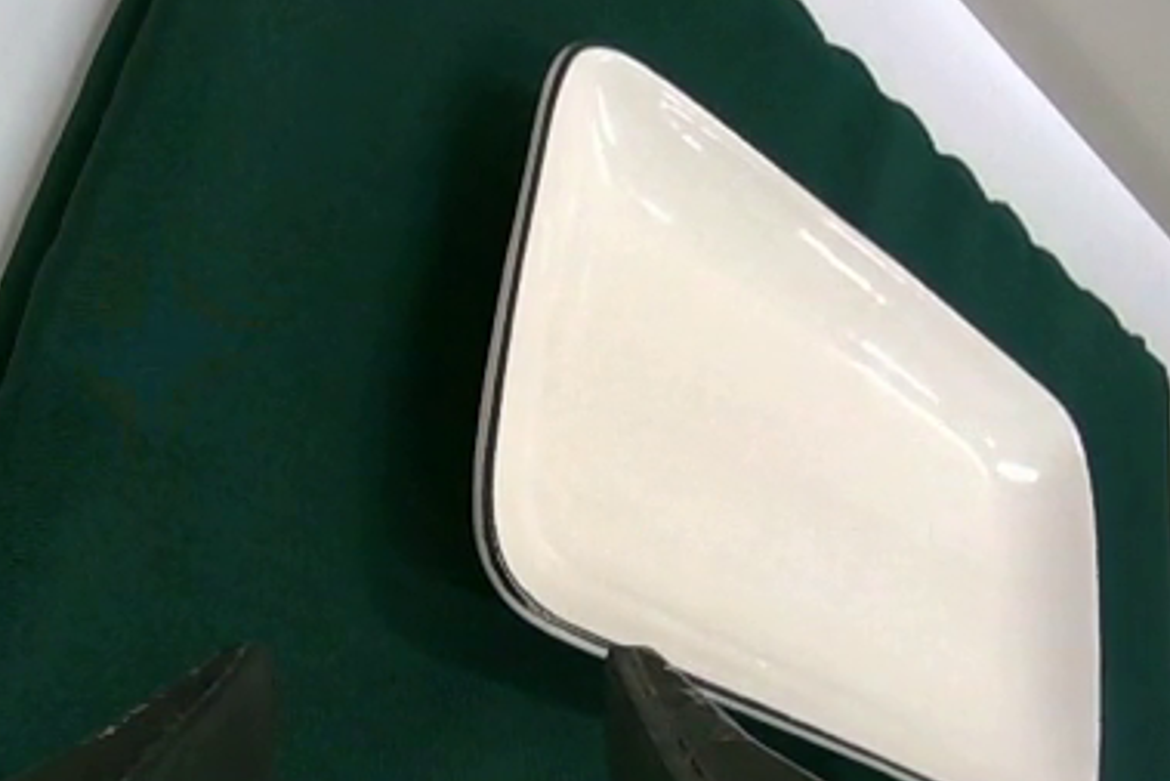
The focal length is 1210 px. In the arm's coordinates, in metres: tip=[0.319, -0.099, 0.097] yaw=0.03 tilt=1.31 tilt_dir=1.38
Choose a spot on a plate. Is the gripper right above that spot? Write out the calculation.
Plate: at (764, 470)
Going straight down, the gripper lands at: (165, 765)
Offset right in the image ≈ 0.160 m
Offset up in the image ≈ 0.092 m
Image right, in the arm's axes = (cos(yaw), sin(yaw)) = (cos(0.03), sin(0.03)) = (1.000, 0.030)
Image up, in the arm's axes = (-sin(yaw), cos(yaw)) = (-0.030, 1.000)
Move = offset right × image right + offset up × image up = 0.160 × (1.000, 0.030) + 0.092 × (-0.030, 1.000) = (0.157, 0.097) m
New position = tip + move = (0.319, -0.099) + (0.157, 0.097) = (0.476, -0.002) m
Length of the move = √(0.157² + 0.097²) = 0.185 m
Lined up (within 0.02 m)? 0.185 ≥ 0.02, so no
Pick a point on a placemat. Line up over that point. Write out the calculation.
Placemat: at (208, 439)
Going straight down, the gripper lands at: (165, 765)
Offset right in the image ≈ 0.001 m
Offset up in the image ≈ 0.061 m
Image right, in the arm's axes = (cos(yaw), sin(yaw)) = (cos(0.03), sin(0.03)) = (1.000, 0.030)
Image up, in the arm's axes = (-sin(yaw), cos(yaw)) = (-0.030, 1.000)
Move = offset right × image right + offset up × image up = 0.001 × (1.000, 0.030) + 0.061 × (-0.030, 1.000) = (-0.001, 0.061) m
New position = tip + move = (0.319, -0.099) + (-0.001, 0.061) = (0.318, -0.038) m
Length of the move = √((-0.001)² + 0.061²) = 0.061 m
Lined up to begin with (within 0.02 m)? 0.061 ≥ 0.02, so no
